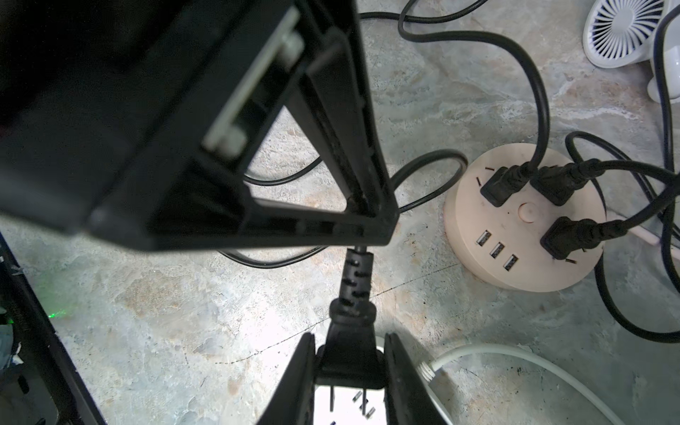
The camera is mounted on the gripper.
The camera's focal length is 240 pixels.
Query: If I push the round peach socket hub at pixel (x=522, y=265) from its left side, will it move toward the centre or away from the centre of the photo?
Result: Away from the centre.
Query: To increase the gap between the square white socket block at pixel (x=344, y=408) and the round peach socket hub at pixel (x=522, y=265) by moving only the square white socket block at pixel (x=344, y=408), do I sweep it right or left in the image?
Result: Left.
